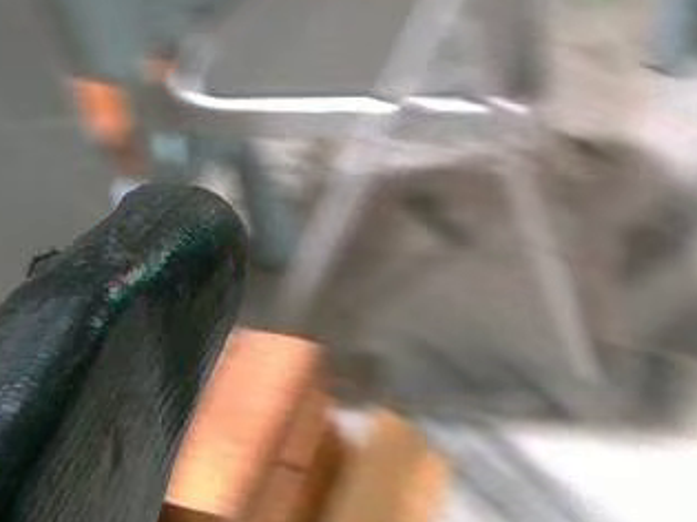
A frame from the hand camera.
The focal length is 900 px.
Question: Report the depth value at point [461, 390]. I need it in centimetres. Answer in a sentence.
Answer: In camera coordinates, point [461, 390] has a depth of 106.1 cm.

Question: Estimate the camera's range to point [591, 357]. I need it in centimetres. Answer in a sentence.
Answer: Relative to the camera, point [591, 357] sits at a depth of 106.0 cm.

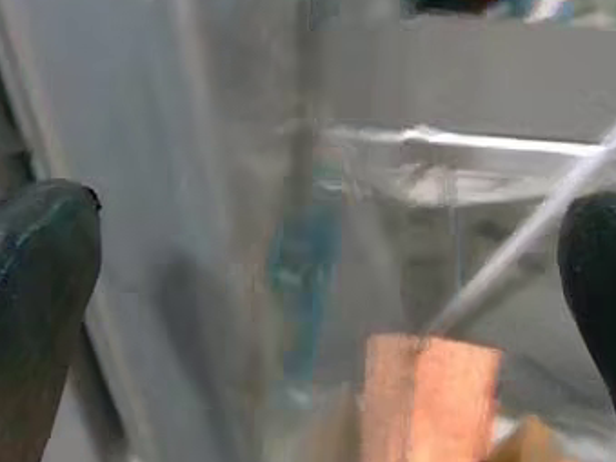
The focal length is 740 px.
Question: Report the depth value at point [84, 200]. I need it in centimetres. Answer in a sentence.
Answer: In camera coordinates, point [84, 200] has a depth of 9.3 cm.

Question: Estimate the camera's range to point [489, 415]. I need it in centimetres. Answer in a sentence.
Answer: Relative to the camera, point [489, 415] sits at a depth of 80.9 cm.

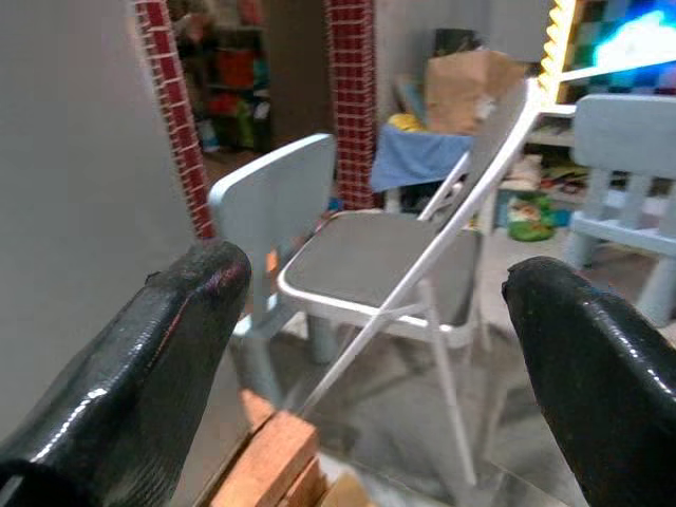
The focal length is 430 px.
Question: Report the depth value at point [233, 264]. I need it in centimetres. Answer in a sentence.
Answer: In camera coordinates, point [233, 264] has a depth of 9.6 cm.

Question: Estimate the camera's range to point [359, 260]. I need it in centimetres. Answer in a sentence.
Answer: Relative to the camera, point [359, 260] sits at a depth of 84.9 cm.

